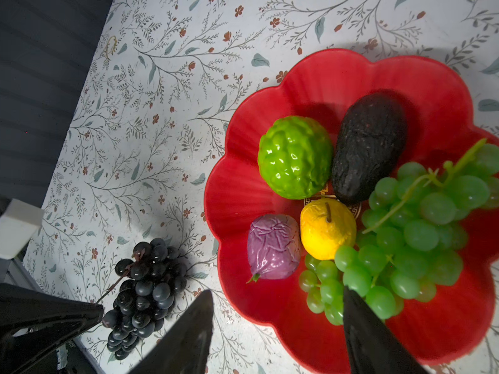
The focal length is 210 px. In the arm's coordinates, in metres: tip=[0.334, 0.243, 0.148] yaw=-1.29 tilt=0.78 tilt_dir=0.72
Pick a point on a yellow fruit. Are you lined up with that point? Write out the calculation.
Yellow fruit: pixel (328, 223)
Going straight down, the gripper lands at: (322, 268)
Gap right in the picture ≈ 0.011 m
Gap up in the picture ≈ 0.034 m
Picture right, in the arm's axes = (cos(yaw), sin(yaw)) = (cos(-1.29), sin(-1.29)) = (0.277, -0.961)
Picture up, in the arm's axes = (-sin(yaw), cos(yaw)) = (0.961, 0.277)
Move = gap right × picture right + gap up × picture up = 0.011 × (0.277, -0.961) + 0.034 × (0.961, 0.277) = (0.036, -0.001) m
New position = tip + move = (0.334, 0.243) + (0.036, -0.001) = (0.370, 0.242) m
Length of the move = √(0.036² + (-0.001)²) = 0.036 m
Lined up (within 0.02 m)? 0.036 ≥ 0.02, so no
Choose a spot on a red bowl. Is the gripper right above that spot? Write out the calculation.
Red bowl: pixel (440, 329)
Going straight down, the gripper lands at: (322, 268)
Gap right in the picture ≈ 0.080 m
Gap up in the picture ≈ -0.032 m
Picture right, in the arm's axes = (cos(yaw), sin(yaw)) = (cos(-1.29), sin(-1.29)) = (0.277, -0.961)
Picture up, in the arm's axes = (-sin(yaw), cos(yaw)) = (0.961, 0.277)
Move = gap right × picture right + gap up × picture up = 0.080 × (0.277, -0.961) + (-0.032) × (0.961, 0.277) = (-0.009, -0.086) m
New position = tip + move = (0.334, 0.243) + (-0.009, -0.086) = (0.325, 0.157) m
Length of the move = √((-0.009)² + (-0.086)²) = 0.086 m
Lined up (within 0.02 m)? 0.086 ≥ 0.02, so no
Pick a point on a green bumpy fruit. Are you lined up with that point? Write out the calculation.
Green bumpy fruit: pixel (295, 146)
Going straight down, the gripper lands at: (322, 268)
Gap right in the picture ≈ -0.010 m
Gap up in the picture ≈ 0.093 m
Picture right, in the arm's axes = (cos(yaw), sin(yaw)) = (cos(-1.29), sin(-1.29)) = (0.277, -0.961)
Picture up, in the arm's axes = (-sin(yaw), cos(yaw)) = (0.961, 0.277)
Move = gap right × picture right + gap up × picture up = -0.010 × (0.277, -0.961) + 0.093 × (0.961, 0.277) = (0.087, 0.035) m
New position = tip + move = (0.334, 0.243) + (0.087, 0.035) = (0.421, 0.278) m
Length of the move = √(0.087² + 0.035²) = 0.094 m
Lined up (within 0.02 m)? 0.094 ≥ 0.02, so no
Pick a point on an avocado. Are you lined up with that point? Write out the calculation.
Avocado: pixel (372, 136)
Going straight down, the gripper lands at: (322, 268)
Gap right in the picture ≈ 0.050 m
Gap up in the picture ≈ 0.097 m
Picture right, in the arm's axes = (cos(yaw), sin(yaw)) = (cos(-1.29), sin(-1.29)) = (0.277, -0.961)
Picture up, in the arm's axes = (-sin(yaw), cos(yaw)) = (0.961, 0.277)
Move = gap right × picture right + gap up × picture up = 0.050 × (0.277, -0.961) + 0.097 × (0.961, 0.277) = (0.107, -0.021) m
New position = tip + move = (0.334, 0.243) + (0.107, -0.021) = (0.441, 0.222) m
Length of the move = √(0.107² + (-0.021)²) = 0.109 m
Lined up (within 0.02 m)? 0.109 ≥ 0.02, so no
